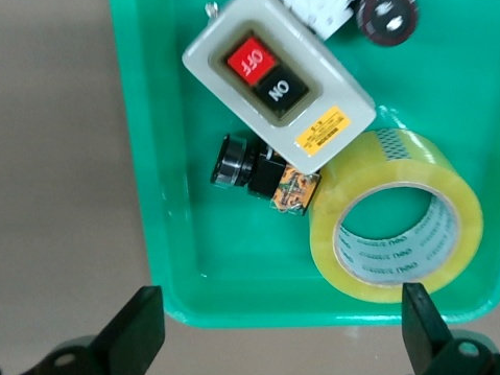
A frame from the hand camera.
### Should a rope on the tape be pulled rightwards to centre it in the frame?
(a) yes
(b) no
(b)

### In standard image coordinates, is the x value of the tape greater than half the image width?
(a) no
(b) yes
(b)

